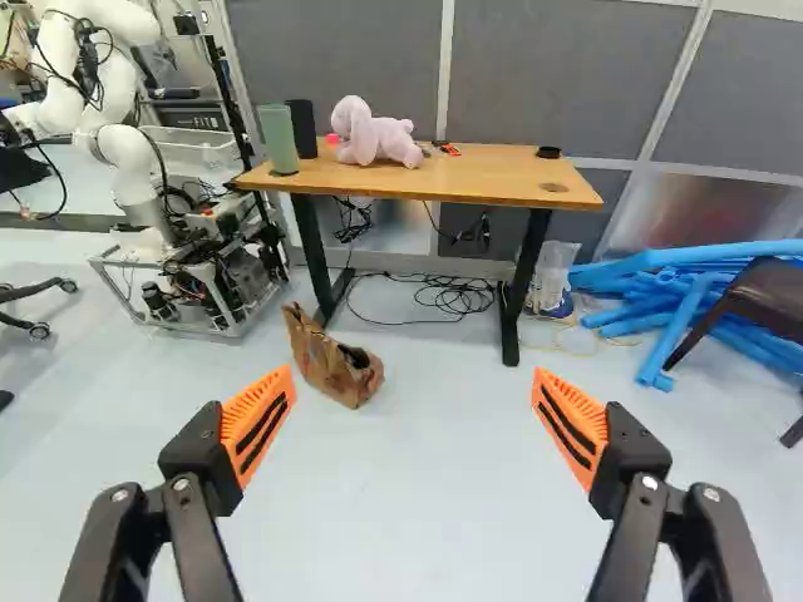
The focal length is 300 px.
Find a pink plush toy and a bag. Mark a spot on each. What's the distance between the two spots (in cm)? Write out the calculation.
Pink plush toy: at (374, 133), depth ≈ 92.4 cm
Bag: at (333, 359), depth ≈ 98.9 cm
Gap in the image plane ≈ 72.3 cm
Depth gap = 98.9 - 92.4 = 6.5 cm
Total distance = √(gap in the image plane² + depth gap²) = √(72.3² + 6.5²) = 72.6 cm
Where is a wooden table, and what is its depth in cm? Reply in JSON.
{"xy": [483, 176], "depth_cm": 93.5}
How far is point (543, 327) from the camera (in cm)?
142.7
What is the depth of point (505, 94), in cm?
114.8
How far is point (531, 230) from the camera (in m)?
1.058
